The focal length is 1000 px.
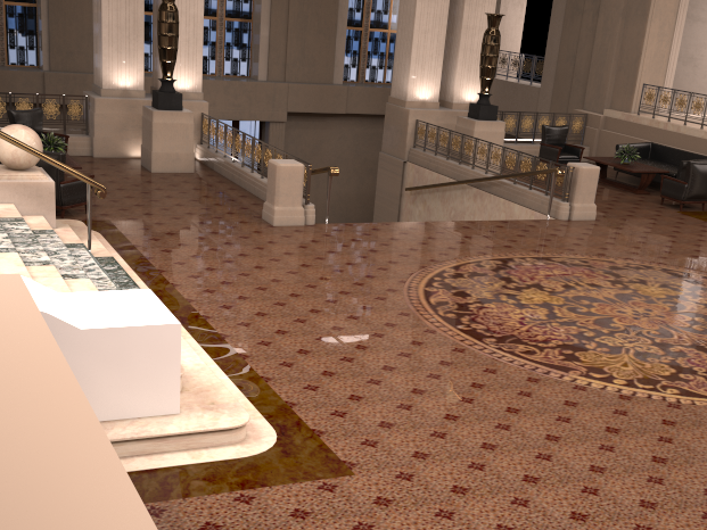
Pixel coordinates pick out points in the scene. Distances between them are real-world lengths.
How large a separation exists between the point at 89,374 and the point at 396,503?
2193mm

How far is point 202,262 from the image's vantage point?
1141cm

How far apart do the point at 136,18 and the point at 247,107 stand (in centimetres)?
796

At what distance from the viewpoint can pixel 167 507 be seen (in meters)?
5.93

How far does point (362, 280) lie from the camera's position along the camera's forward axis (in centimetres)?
1125

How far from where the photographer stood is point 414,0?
764 inches

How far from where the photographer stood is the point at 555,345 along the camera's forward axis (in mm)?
9612

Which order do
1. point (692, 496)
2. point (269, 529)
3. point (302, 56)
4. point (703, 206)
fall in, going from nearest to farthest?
point (269, 529)
point (692, 496)
point (703, 206)
point (302, 56)

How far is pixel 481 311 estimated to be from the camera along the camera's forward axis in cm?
1051

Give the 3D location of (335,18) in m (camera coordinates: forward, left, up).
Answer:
(25.91, 0.45, 6.04)

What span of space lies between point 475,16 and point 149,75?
8.34 meters

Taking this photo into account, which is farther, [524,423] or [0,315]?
[524,423]

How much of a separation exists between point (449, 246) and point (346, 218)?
1477 centimetres

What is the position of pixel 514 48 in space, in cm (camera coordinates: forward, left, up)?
(2607, -403, 537)

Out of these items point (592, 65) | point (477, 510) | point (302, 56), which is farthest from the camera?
point (302, 56)

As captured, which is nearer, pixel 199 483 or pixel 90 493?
pixel 90 493

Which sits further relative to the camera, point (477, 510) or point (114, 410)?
point (114, 410)

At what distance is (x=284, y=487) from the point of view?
6310 millimetres

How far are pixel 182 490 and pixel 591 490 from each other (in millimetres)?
2718

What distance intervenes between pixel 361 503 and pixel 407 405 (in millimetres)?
1716

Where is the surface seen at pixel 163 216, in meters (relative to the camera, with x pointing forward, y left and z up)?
(13.44, 2.51, 0.62)

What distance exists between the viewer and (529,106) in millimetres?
24614

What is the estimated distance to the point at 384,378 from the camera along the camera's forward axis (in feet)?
27.4
